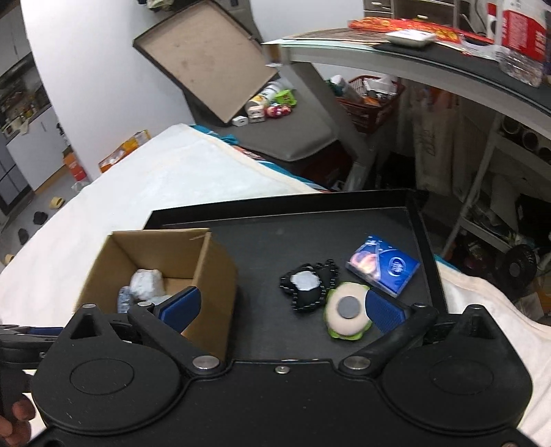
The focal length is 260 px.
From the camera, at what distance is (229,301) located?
0.864 feet

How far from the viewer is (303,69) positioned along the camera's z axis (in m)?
0.358

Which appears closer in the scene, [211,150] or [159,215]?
[159,215]

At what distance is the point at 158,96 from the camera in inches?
53.36

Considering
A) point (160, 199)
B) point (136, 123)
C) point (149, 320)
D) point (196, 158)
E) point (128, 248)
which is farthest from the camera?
point (136, 123)

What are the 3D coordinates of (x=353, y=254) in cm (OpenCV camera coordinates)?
(8.9, 3.6, 31.5)

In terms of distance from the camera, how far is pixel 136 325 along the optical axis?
74 mm

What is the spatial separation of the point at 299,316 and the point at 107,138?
159.7 centimetres

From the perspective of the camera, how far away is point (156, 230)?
0.261 m

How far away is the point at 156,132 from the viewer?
1.449m

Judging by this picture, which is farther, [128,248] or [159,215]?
[159,215]

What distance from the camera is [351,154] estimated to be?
2.127 ft

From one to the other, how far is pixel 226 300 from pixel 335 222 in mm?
183

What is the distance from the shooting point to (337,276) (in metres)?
0.297

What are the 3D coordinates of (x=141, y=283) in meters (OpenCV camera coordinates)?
(-0.180, 0.073, 0.287)

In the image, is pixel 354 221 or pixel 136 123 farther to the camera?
pixel 136 123

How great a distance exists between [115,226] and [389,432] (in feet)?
1.811

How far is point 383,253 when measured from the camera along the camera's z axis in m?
0.282

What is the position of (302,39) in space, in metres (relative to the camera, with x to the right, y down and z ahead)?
(0.029, -0.278, 0.306)

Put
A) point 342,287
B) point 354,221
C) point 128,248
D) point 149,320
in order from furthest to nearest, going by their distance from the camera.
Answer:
point 354,221
point 128,248
point 342,287
point 149,320

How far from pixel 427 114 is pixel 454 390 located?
0.604m

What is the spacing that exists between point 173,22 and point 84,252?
728mm

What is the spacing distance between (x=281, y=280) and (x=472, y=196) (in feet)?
1.675
